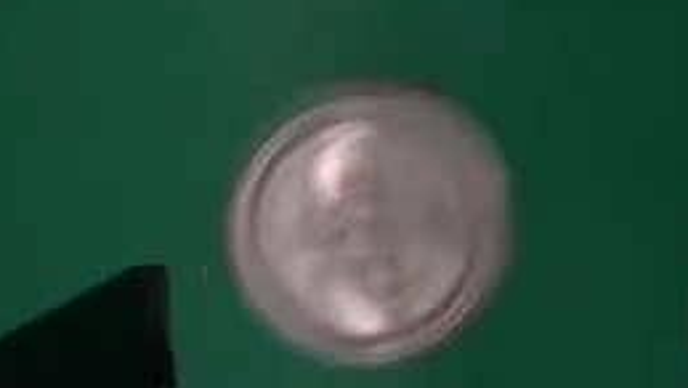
> the depth at the spot at (205,312)? A rough figure will do.
Approximately 13 in
> Is the spot at (676,70) less than 7.7 in from the camera?
Nope
> Give me the range from the camera to the spot at (601,365). A rough figure will do.
Approximately 13 in
